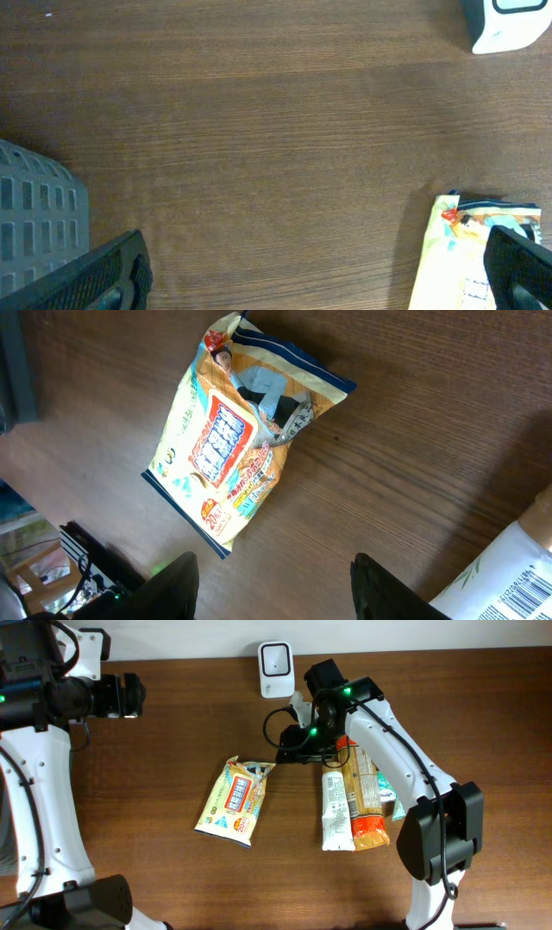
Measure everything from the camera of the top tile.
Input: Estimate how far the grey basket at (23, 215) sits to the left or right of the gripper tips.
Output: 25.1cm to the left
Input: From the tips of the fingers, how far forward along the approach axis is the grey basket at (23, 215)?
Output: ~15.3cm
